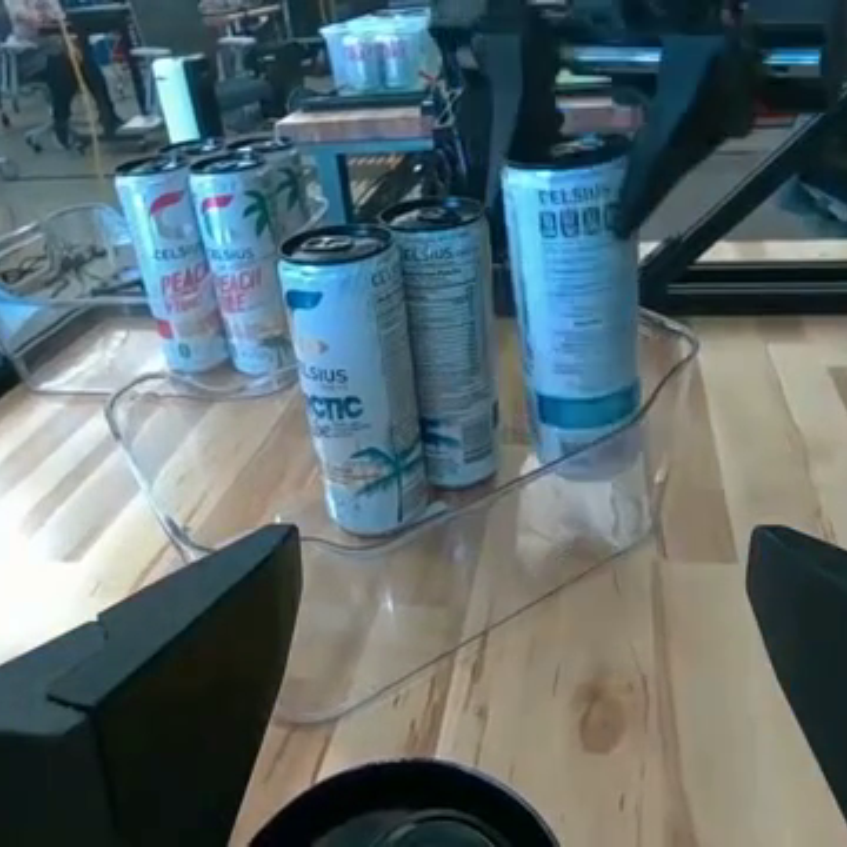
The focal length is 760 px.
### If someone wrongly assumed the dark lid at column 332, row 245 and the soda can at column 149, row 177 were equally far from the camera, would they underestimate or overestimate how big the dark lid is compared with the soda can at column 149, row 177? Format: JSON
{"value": "overestimate"}

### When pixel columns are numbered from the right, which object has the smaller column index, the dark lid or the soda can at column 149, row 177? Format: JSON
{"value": "the dark lid"}

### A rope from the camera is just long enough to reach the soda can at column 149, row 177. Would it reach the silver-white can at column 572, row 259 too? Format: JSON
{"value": "yes"}

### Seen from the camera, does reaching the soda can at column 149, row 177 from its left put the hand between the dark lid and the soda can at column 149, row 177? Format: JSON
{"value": "no"}

